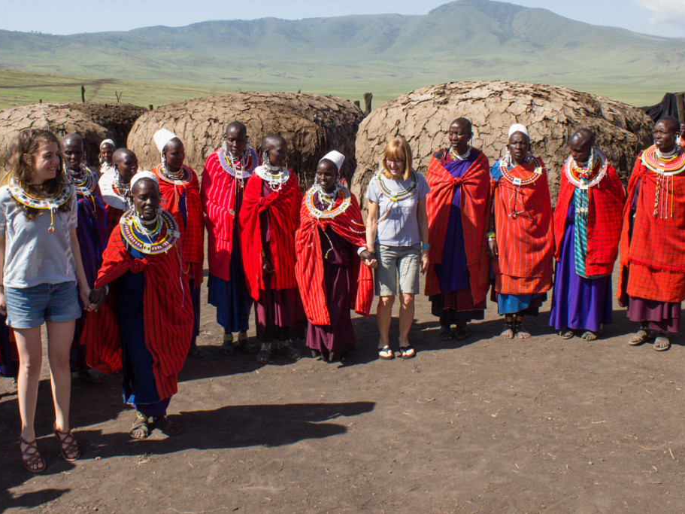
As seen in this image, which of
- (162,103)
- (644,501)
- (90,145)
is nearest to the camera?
(644,501)

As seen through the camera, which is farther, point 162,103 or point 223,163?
point 162,103

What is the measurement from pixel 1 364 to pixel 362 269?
2776 mm

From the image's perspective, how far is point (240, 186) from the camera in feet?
18.7

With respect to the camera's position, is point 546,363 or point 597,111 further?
point 597,111

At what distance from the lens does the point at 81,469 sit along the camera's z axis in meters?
3.98

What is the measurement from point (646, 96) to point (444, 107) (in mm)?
74299

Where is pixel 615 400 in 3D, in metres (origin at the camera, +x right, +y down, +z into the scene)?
(1.88, 0.99, 4.82)

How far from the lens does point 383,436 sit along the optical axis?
4.39 metres

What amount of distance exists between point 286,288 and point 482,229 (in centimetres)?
179

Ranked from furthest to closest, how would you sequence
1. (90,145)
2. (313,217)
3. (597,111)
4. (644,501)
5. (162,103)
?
(162,103)
(90,145)
(597,111)
(313,217)
(644,501)

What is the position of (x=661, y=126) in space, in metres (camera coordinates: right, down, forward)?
(2.56, -1.05, 5.63)

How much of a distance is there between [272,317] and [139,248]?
193cm

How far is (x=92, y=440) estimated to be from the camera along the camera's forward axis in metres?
4.34

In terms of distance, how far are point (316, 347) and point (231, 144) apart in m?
1.79

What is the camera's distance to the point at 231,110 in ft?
34.1

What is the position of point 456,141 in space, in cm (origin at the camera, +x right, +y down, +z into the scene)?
(96, -97, 587)

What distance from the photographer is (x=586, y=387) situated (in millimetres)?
5041

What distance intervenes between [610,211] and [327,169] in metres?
2.51

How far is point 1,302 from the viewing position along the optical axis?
3797 millimetres

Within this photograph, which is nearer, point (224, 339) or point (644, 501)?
point (644, 501)

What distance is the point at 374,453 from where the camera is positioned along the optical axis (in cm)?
418

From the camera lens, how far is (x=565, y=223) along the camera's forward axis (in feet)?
19.8
